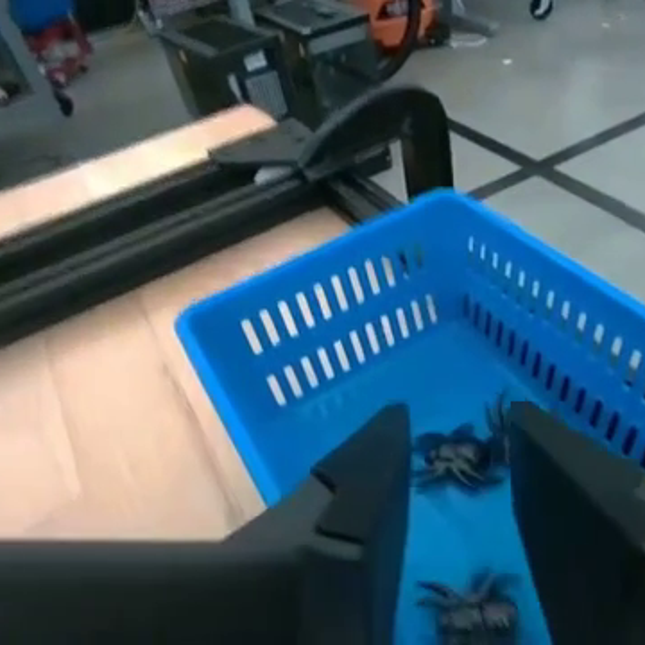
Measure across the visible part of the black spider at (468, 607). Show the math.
Real size ≈ 2.6 cm
Edges: (423, 607), (516, 607)
Apparent size = 516 − 423 = 93 px
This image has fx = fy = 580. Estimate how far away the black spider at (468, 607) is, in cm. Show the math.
Distance = focal length × real size ÷ apparent size = 580 × 2.6 ÷ 93 = 16.2 cm
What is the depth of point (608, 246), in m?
1.64
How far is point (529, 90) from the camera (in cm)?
247.9
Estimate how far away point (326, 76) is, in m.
1.80
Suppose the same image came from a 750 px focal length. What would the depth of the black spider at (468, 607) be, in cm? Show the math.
Distance = focal length × real size ÷ apparent size = 750 × 2.6 ÷ 93 = 21.0 cm
